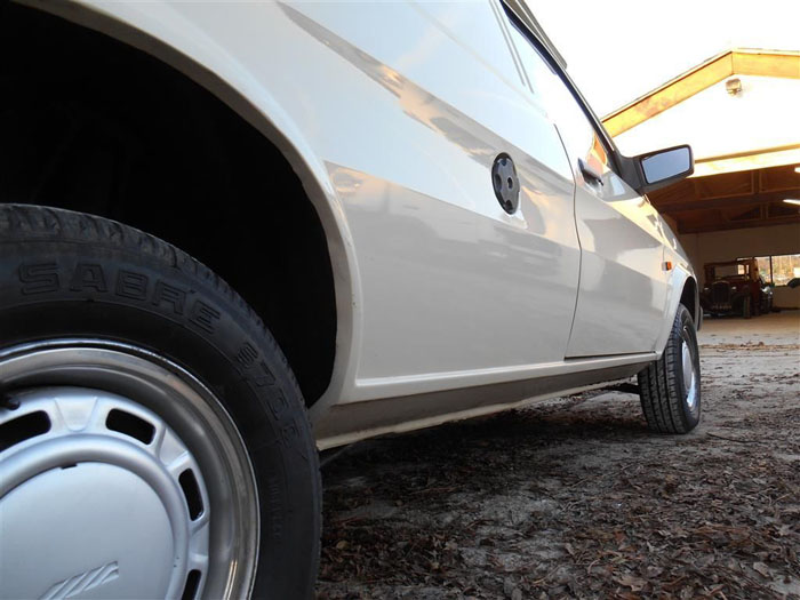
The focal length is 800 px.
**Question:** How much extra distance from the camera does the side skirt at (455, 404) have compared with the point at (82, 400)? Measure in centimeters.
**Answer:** 48 cm.

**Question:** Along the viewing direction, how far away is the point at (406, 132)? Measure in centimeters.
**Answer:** 144 cm.

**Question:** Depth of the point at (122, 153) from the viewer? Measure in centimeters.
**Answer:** 138 cm.

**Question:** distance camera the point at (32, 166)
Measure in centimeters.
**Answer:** 140 cm.

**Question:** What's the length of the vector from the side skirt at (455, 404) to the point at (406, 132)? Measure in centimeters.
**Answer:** 55 cm.

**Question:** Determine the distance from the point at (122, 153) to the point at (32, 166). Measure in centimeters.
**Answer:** 17 cm.

